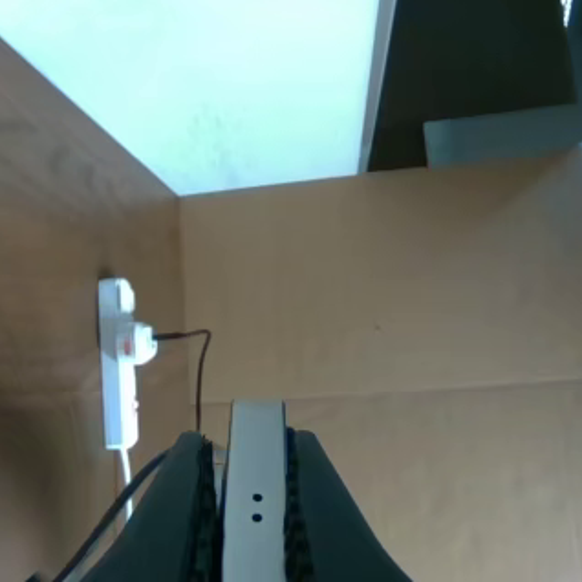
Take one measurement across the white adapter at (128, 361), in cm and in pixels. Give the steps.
Real span: about 20.7 cm
Edge pixels: (125, 280), (133, 446)
Span in the image = sqrt((133 - 125)^2 + (446 - 280)^2) = 166 px
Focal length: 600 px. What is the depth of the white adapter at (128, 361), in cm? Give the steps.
Depth = focal length * real span / span in the image = 600 * 20.7 / 166 = 74.8 cm
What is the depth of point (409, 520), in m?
1.013
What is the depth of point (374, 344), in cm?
107.5
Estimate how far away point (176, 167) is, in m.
0.998
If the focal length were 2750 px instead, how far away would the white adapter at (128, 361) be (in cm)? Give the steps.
Depth = focal length * real span / span in the image = 2750 * 20.7 / 166 = 342.9 cm
